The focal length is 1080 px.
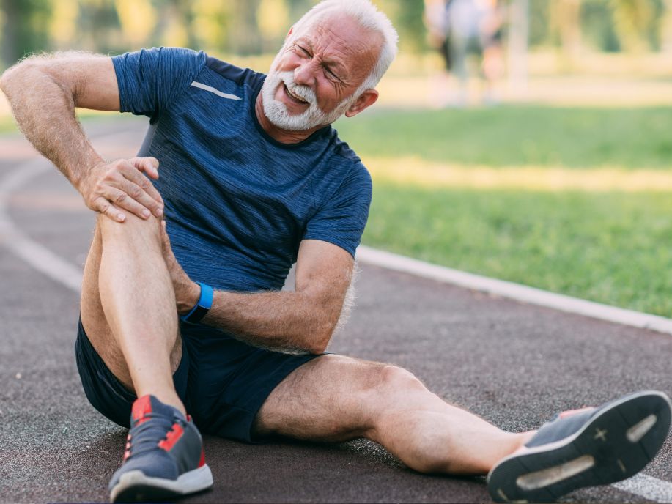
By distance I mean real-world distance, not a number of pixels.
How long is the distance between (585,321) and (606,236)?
2.79 m

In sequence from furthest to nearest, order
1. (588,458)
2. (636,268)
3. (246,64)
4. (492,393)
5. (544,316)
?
(246,64) > (636,268) > (544,316) > (492,393) > (588,458)

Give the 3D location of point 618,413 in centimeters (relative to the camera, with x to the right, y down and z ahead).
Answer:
(83, 47, 320)

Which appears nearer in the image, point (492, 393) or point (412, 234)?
point (492, 393)

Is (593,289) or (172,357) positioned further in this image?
(593,289)

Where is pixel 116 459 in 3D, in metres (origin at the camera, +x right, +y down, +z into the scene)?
(-0.81, 0.77, 3.96)

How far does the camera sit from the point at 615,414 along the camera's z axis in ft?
10.5

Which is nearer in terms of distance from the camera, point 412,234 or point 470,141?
point 412,234

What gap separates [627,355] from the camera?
5700 millimetres

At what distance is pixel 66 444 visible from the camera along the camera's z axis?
419 centimetres

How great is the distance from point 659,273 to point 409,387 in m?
4.38

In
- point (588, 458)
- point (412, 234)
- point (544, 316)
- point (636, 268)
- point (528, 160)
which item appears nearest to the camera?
point (588, 458)

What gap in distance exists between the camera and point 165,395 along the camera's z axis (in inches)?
135

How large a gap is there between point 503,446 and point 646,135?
13.6 m

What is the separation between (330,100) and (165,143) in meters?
0.68

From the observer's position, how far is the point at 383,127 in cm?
1876

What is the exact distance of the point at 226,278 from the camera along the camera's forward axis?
416 centimetres

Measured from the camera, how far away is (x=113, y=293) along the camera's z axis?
3576 mm

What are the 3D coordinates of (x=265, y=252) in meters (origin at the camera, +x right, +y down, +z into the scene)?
(-0.28, 0.00, 4.27)

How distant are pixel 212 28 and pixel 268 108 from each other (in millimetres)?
52753

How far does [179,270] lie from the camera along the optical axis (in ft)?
12.4

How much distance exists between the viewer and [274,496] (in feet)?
11.7

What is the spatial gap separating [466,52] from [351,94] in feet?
62.8
